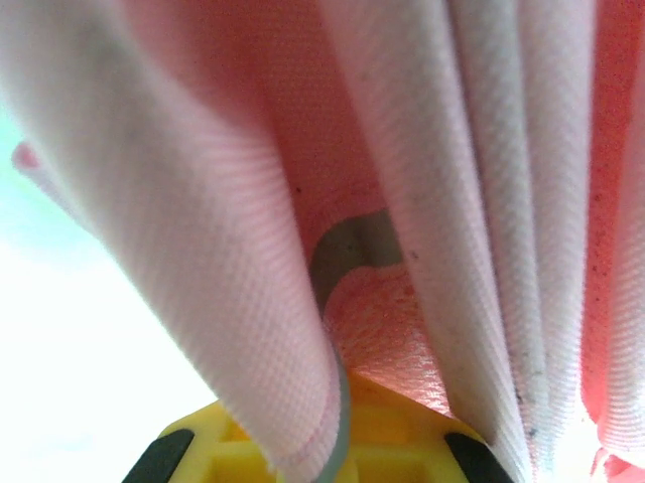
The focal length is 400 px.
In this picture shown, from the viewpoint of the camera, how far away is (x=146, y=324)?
12.3 centimetres

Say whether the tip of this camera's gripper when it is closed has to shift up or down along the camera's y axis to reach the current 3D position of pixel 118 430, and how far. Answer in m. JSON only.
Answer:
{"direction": "down", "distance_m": 0.028}

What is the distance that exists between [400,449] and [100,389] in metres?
0.103

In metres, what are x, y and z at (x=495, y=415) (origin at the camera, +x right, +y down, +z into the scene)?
(0.032, 0.031, 0.071)

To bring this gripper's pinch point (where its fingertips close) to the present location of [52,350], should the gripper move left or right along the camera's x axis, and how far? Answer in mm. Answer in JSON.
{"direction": "left", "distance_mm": 76}

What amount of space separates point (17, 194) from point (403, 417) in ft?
0.328

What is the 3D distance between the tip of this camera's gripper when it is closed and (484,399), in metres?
0.038

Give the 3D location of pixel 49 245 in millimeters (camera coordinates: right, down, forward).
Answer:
(-69, 0, 101)

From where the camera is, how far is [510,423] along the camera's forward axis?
72 millimetres

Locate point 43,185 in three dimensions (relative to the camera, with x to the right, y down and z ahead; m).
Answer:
(-0.066, -0.014, 0.095)

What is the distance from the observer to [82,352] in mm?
116

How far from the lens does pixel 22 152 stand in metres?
0.089

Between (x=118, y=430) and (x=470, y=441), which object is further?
(x=118, y=430)

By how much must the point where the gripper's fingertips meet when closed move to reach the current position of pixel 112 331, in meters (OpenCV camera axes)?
(-0.062, -0.008, 0.024)

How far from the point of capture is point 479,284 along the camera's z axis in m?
0.061

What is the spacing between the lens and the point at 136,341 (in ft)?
0.405

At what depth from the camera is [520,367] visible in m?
0.071

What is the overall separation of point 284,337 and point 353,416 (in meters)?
0.025

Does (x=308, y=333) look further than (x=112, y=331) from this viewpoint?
No

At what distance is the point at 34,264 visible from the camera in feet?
0.331

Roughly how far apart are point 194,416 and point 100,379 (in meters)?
0.071

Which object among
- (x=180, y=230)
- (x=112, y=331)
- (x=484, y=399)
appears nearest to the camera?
(x=180, y=230)

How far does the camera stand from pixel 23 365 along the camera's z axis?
0.359 feet

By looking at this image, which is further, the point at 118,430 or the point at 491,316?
the point at 118,430

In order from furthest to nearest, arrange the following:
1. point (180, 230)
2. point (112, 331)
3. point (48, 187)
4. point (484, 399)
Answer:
point (112, 331)
point (48, 187)
point (484, 399)
point (180, 230)

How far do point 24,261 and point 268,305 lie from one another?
8.2cm

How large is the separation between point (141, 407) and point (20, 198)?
0.253ft
